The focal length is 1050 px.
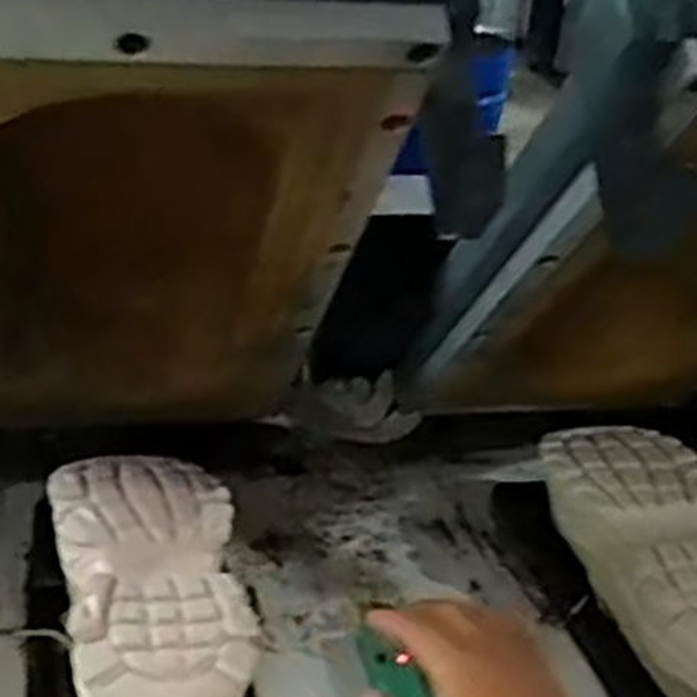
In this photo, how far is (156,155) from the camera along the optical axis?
59.7 centimetres

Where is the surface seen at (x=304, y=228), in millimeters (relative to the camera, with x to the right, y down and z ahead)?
(-26, -70, 631)

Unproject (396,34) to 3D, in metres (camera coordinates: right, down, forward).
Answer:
(0.020, -0.136, 0.475)

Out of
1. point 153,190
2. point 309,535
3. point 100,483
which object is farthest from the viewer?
point 309,535

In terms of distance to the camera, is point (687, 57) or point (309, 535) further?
point (309, 535)

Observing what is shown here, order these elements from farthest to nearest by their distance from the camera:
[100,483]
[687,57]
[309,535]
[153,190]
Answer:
1. [309,535]
2. [100,483]
3. [153,190]
4. [687,57]

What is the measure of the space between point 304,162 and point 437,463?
513 millimetres

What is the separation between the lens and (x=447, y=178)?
504mm

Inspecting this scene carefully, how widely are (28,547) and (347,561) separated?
0.260 metres

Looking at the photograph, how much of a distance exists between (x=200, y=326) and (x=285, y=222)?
0.199 m

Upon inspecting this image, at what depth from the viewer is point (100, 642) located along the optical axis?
57.7 centimetres

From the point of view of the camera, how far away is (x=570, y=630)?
804 mm

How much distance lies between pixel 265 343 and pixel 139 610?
24.5 centimetres

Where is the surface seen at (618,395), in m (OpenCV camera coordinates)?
(0.271, 0.048, 1.074)

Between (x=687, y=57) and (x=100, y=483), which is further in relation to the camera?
(x=100, y=483)

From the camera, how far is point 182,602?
2.074ft

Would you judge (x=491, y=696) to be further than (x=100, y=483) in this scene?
No

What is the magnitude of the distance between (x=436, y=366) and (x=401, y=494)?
0.150m

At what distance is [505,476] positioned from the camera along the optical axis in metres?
0.991

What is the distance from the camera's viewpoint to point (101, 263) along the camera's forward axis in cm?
73.5

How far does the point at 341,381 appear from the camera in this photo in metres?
1.055

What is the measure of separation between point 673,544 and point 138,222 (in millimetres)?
434

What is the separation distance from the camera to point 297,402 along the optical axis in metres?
1.029
